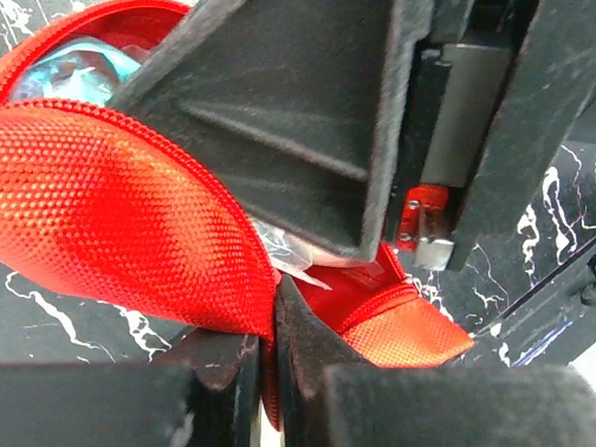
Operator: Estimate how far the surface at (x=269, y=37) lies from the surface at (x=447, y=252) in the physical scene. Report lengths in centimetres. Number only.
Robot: 5.3
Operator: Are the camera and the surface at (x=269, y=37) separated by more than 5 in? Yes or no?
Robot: no
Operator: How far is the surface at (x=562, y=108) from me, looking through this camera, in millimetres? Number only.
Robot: 65
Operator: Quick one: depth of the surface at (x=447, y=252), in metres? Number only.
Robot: 0.091
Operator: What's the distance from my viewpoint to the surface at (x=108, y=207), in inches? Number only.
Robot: 2.9
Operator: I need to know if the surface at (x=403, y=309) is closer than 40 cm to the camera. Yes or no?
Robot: yes
